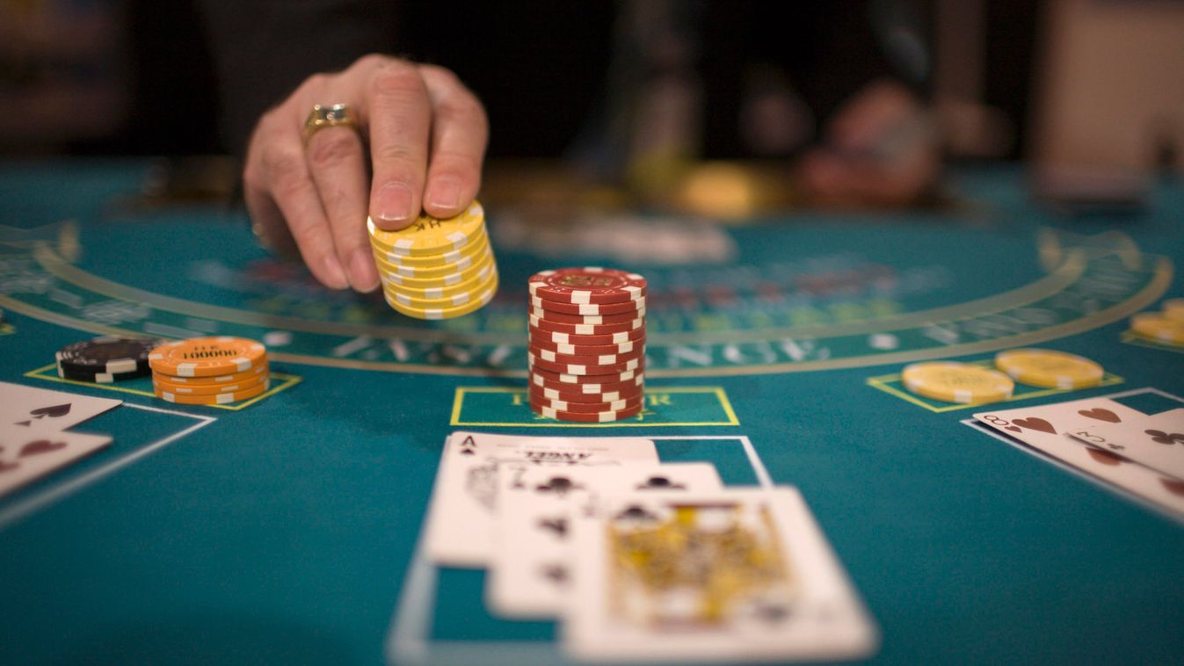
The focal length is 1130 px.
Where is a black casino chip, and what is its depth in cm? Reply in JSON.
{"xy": [105, 358], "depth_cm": 39.1}
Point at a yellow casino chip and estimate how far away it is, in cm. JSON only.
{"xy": [431, 233], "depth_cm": 37.4}
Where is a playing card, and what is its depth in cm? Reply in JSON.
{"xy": [481, 484], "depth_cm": 31.4}
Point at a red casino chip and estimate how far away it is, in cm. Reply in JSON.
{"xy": [587, 285], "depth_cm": 38.6}
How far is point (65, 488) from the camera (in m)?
0.312
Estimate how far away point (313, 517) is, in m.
0.306
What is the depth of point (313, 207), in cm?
40.7
